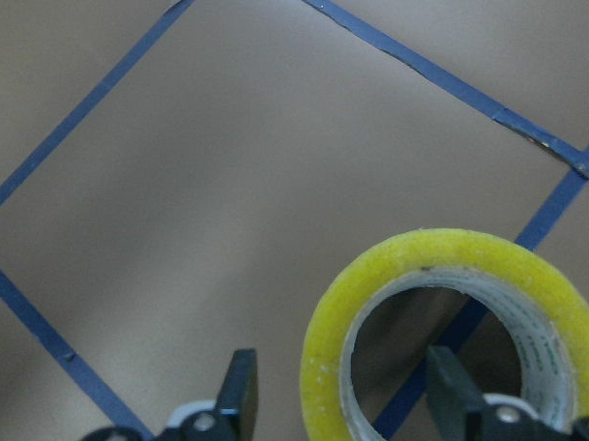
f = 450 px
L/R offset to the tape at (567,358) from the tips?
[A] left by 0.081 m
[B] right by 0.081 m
[B] right by 0.081 m
